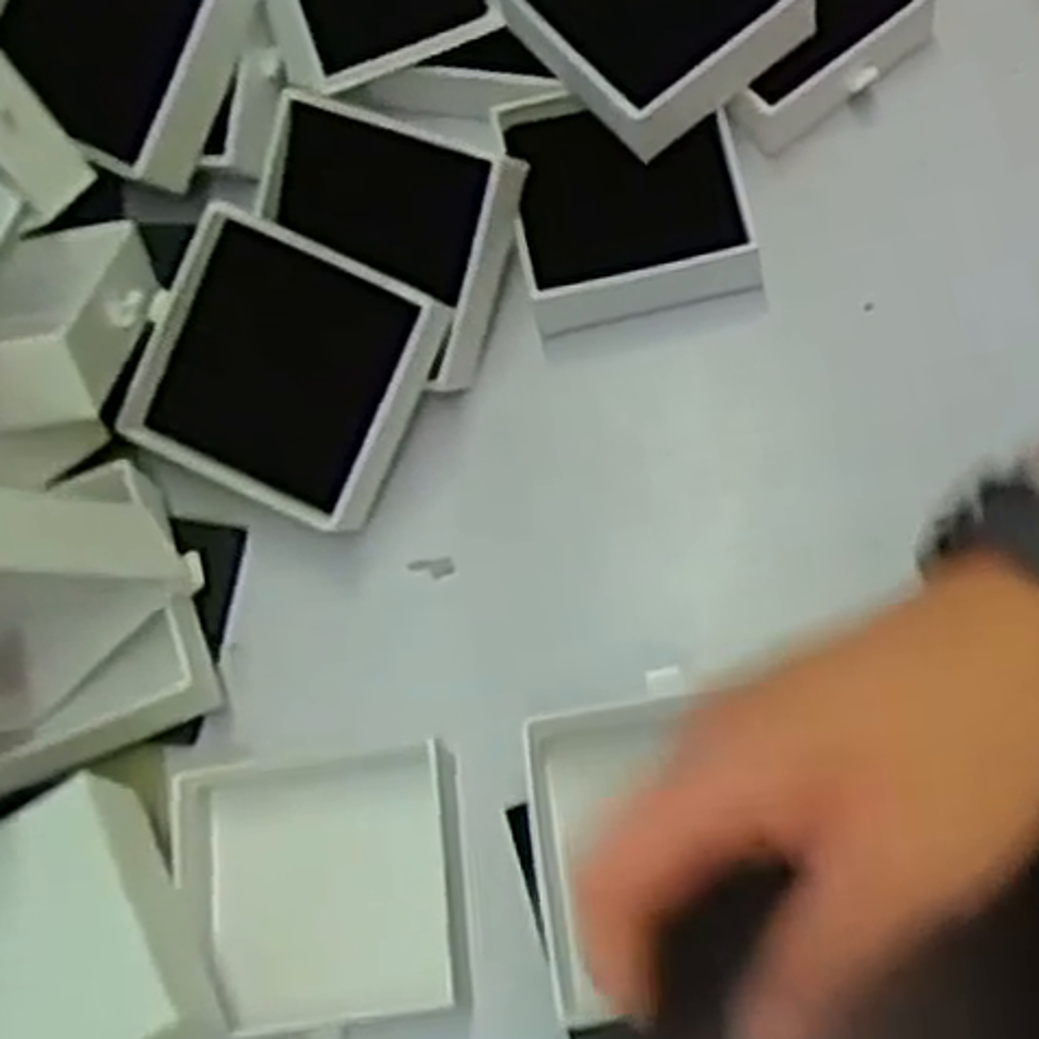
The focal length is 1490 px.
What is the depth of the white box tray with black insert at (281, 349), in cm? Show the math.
Endpoints: (160, 306), (411, 421)
Physical size ≈ 9.7 cm
Size in the image = √((411 − 160)² + (421 − 306)²) = 276 px
Distance = focal length × physical size ÷ size in the image = 1490 × 9.7 ÷ 276 = 52.4 cm
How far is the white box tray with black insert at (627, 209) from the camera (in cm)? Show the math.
Endpoints: (516, 228), (738, 176)
Physical size ≈ 8.8 cm
Size in the image = √((738 − 516)² + (228 − 176)²) = 228 px
Distance = focal length × physical size ÷ size in the image = 1490 × 8.8 ÷ 228 = 57.5 cm
